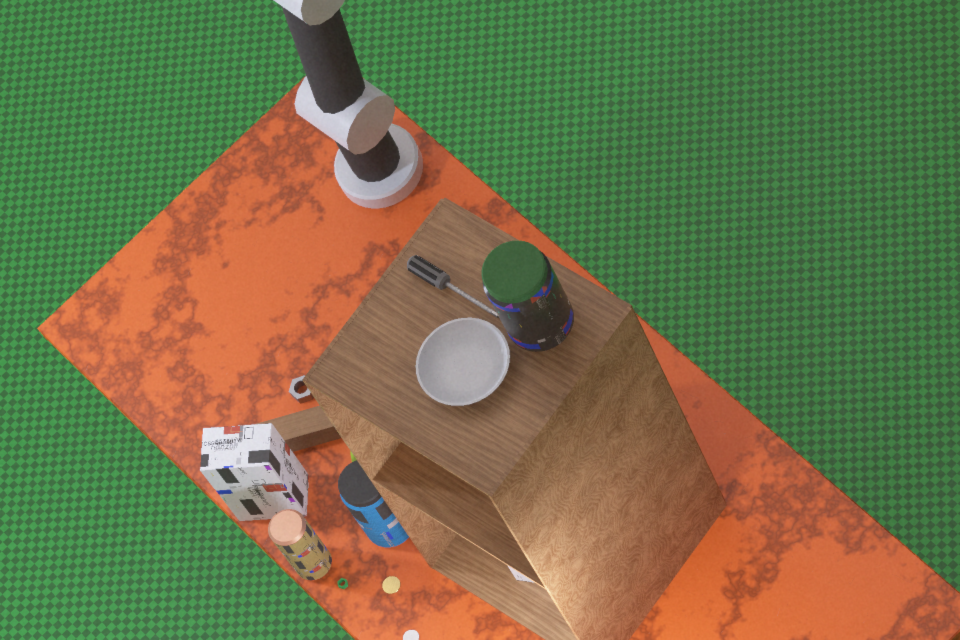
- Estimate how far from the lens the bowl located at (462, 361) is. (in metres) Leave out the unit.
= 4.52
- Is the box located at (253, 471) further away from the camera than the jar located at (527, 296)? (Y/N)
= Y
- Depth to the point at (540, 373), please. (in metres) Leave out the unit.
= 4.49
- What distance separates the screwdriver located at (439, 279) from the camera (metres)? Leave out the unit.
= 4.56
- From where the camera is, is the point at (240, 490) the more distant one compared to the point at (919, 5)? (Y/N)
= N
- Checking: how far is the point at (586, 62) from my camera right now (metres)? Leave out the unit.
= 6.30
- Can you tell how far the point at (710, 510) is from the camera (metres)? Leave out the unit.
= 4.99
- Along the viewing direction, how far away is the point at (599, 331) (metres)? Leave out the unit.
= 4.50
